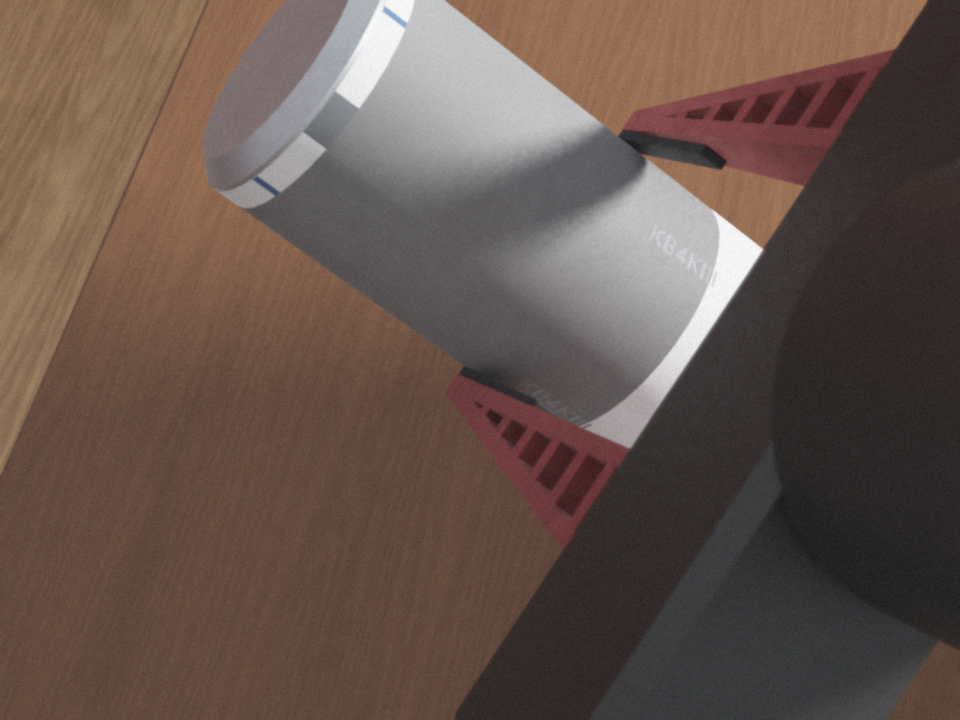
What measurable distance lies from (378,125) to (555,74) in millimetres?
545

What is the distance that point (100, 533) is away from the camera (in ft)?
2.702

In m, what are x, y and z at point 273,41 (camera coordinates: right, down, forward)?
(-0.038, -0.059, 0.455)

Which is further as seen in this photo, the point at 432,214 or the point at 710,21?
the point at 710,21

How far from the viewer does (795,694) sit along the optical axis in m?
0.330

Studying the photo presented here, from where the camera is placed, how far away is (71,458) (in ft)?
2.767

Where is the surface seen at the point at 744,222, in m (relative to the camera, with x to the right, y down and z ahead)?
(0.099, -0.052, 0.918)

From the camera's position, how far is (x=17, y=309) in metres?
2.024

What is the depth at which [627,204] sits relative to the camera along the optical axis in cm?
45.1

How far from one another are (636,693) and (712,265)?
0.152m

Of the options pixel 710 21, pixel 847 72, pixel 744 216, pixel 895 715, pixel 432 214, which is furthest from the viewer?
pixel 710 21

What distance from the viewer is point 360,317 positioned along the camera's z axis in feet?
2.905

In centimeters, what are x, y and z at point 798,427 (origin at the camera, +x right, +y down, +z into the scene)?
(4.1, 0.9, 31.2)

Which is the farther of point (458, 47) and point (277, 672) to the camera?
point (277, 672)

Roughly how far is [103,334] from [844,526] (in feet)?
1.970

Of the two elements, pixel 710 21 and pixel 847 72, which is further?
pixel 710 21

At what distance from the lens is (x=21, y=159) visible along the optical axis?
2.132m

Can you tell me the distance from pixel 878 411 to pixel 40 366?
1740 mm

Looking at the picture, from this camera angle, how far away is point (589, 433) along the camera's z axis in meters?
0.399

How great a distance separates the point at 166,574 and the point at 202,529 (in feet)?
0.070

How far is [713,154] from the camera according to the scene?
0.439 meters

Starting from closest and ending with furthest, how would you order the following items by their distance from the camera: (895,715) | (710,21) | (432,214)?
(432,214), (895,715), (710,21)

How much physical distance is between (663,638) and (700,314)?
141mm
